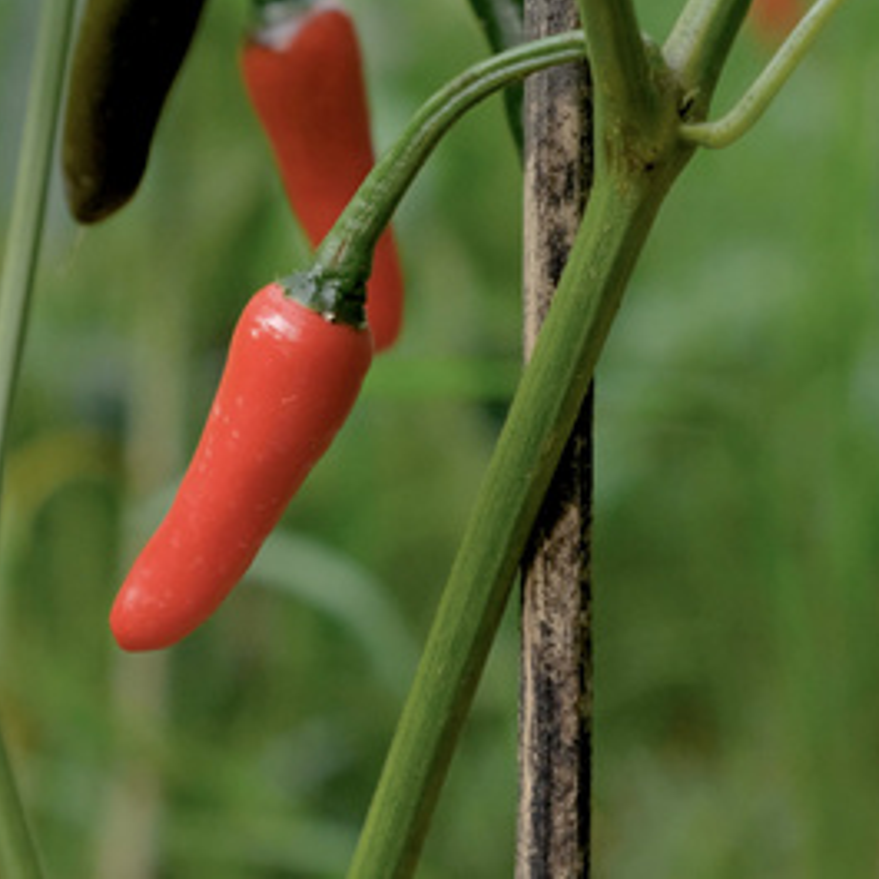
Please report the distance between the lens and the red chili pepper at (243,462). [centimetres]
Answer: 31.4 cm or so.
What distance is the chili pepper stem at (406,164) from the camera at? [centimetres]
Answer: 29.9 cm from the camera.
What's the distance to the spot at pixel (117,71) from the camera position? [centimetres]
Answer: I'd estimate 33.2 cm.
From the camera, how far is the spot at pixel (532,409)? [centimetres]
Answer: The depth is 29.7 cm.
Give the depth of the spot at pixel (562,522) relative to the camera. [centimetres]
Answer: Looks like 30.7 cm.
